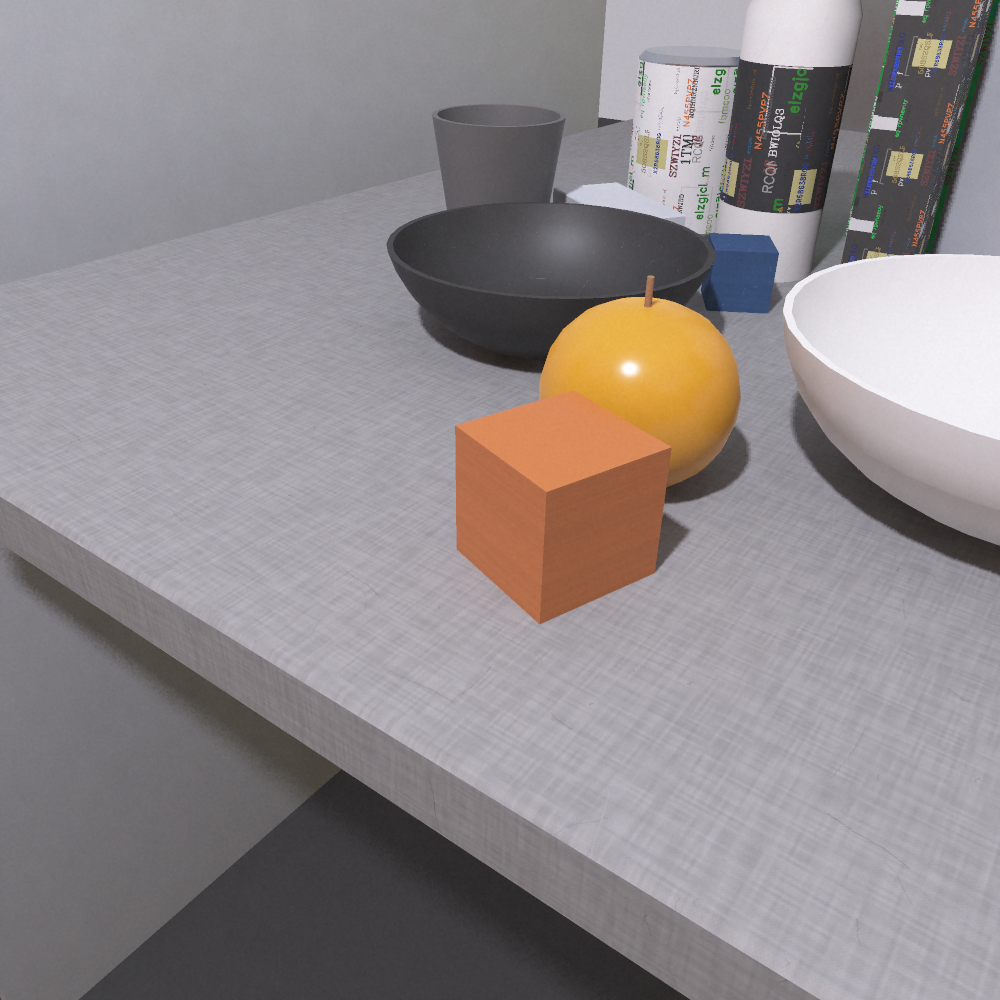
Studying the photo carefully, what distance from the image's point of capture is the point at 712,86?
54.7cm

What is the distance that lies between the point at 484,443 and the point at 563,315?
5.12 inches

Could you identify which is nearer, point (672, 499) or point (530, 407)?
point (530, 407)

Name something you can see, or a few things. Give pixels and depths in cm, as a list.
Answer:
- can (683,129): 56.1 cm
- block (559,501): 24.4 cm

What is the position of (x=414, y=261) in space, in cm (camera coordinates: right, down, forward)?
(-4.3, -12.0, 45.2)

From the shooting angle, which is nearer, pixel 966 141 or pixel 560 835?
pixel 560 835

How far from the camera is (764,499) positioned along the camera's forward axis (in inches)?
12.77

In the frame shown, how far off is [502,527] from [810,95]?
34.7cm

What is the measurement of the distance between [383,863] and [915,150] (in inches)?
35.36

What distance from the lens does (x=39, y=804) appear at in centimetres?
77.7

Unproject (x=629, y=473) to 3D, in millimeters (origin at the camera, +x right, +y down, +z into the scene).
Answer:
(37, -8, 256)

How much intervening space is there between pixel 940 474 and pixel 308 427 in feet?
0.760

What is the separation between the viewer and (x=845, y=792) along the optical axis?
213 mm

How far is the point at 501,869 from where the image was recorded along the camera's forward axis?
0.224 m

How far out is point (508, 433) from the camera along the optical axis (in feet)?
0.875

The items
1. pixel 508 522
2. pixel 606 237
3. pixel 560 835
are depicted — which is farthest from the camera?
pixel 606 237

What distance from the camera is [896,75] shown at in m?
0.442

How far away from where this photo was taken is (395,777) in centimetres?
23.6
